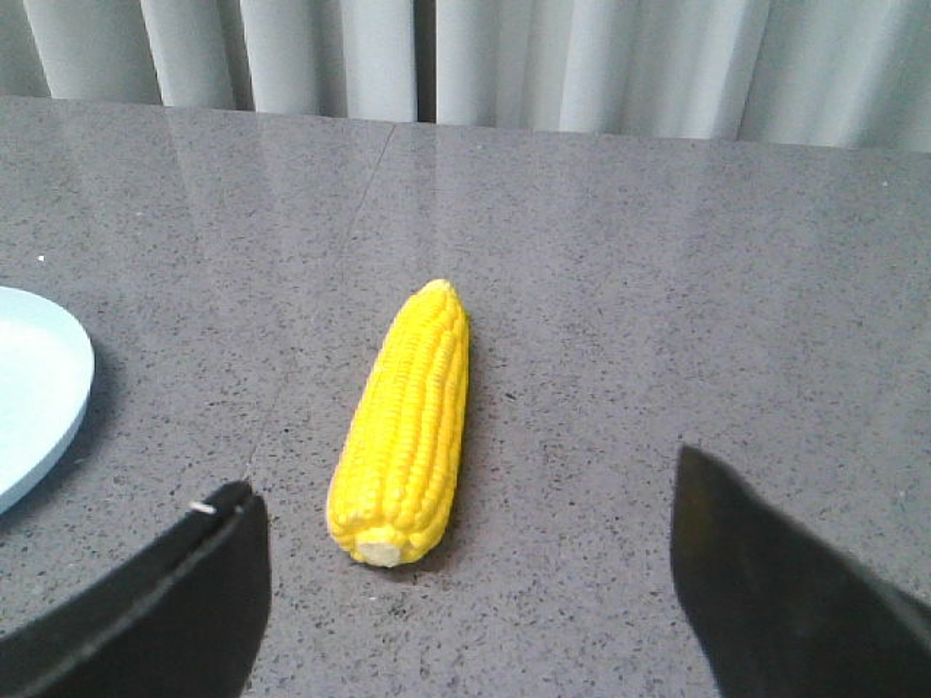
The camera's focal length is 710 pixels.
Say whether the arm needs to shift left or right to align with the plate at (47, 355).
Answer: Left, as far as I can tell.
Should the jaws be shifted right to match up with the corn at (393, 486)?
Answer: No
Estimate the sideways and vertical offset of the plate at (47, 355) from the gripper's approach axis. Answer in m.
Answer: Move the gripper 0.226 metres to the left and 0.077 metres down.
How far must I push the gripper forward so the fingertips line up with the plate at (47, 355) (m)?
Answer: It's 0.258 metres.
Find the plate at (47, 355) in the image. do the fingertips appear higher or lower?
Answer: The fingertips are lower in the image.
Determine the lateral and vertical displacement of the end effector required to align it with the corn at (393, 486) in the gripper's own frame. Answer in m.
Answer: Aligning the claw with the corn at (393, 486) in the gripper's frame takes 0.030 metres to the left and 0.083 metres down.
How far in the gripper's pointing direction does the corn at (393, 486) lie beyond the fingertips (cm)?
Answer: That'd be 14.2 centimetres.
